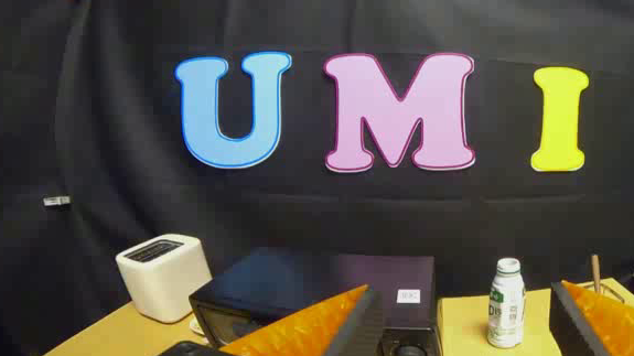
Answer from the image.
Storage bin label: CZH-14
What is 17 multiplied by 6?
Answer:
17 multiplied by 6 is 102.
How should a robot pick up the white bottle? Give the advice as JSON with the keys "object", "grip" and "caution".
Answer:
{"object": "white bottle", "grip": "close the fingers gently around the middle of the body", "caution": "keep it upright in case there is liquid inside"}
which is nearer, the green label at (x=506, y=302) or the spot at pixel (x=541, y=303)
Answer:
The green label at (x=506, y=302)
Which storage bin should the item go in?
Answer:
The item should go in storage bin CZH-14.
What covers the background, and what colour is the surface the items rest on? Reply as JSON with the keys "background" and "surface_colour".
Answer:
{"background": "dark cloth", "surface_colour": "light wood or tan"}
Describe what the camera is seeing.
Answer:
Large colourful letters hang on a dark cloth backdrop above a light wood-coloured surface. Below them are a white toaster-like appliance, a black boxy appliance and a white bottle. Orange and black gripper fingers reach in from the bottom edge.
